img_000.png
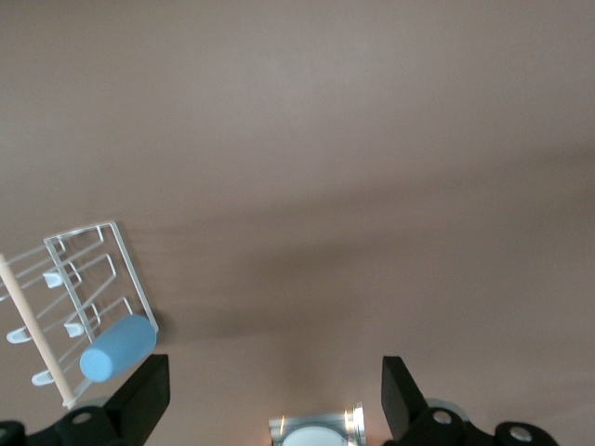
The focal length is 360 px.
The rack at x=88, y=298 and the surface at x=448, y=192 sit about 665 mm from each other.
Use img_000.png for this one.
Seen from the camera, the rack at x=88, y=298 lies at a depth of 664 mm.
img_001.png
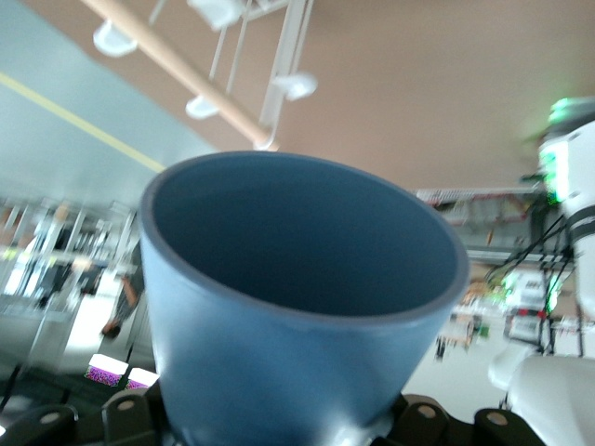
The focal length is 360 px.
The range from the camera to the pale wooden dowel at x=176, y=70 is 219 mm.
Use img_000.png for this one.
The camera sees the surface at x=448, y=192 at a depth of 579 mm.
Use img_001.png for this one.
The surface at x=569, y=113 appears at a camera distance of 438 mm.
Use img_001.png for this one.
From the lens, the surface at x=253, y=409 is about 75 mm away.
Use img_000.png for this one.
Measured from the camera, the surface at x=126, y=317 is 642 mm away.
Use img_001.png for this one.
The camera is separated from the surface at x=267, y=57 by 442 mm.
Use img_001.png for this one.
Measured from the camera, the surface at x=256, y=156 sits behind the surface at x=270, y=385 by 40 mm.
